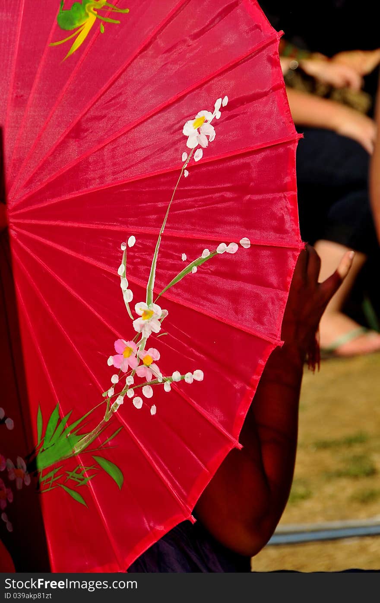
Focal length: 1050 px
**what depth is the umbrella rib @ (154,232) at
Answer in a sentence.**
The z-distance from the camera to the umbrella rib @ (154,232) is 1.43 m.

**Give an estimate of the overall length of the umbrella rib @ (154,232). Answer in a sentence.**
The longest side of the umbrella rib @ (154,232) is approximately 0.39 m.

